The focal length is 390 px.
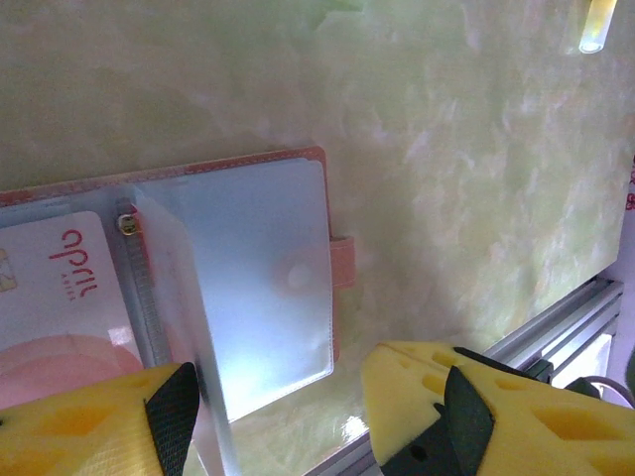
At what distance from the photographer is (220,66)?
0.437ft

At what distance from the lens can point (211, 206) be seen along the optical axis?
12.7cm

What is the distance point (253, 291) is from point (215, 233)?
26 mm

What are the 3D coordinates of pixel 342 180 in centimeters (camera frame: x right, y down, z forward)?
(1.1, -2.6, 17.6)

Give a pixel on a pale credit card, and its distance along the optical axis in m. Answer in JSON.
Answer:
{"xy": [60, 297], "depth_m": 0.108}

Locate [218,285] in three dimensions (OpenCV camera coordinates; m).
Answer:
(-0.034, 0.016, 0.133)

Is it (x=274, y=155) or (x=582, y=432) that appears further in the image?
(x=274, y=155)

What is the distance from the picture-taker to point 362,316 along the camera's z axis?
20.2cm

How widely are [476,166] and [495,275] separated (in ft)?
0.289

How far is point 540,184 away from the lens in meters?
0.299

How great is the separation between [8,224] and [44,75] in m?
0.041

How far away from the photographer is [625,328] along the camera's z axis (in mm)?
506

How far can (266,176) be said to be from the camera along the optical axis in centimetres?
13.4

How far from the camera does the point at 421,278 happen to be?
22.7cm

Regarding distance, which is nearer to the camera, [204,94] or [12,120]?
[12,120]

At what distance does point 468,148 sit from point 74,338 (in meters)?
0.216

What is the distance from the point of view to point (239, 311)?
13.9 cm

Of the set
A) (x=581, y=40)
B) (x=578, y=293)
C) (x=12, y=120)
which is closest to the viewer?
(x=12, y=120)

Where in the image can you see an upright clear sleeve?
[174, 327]
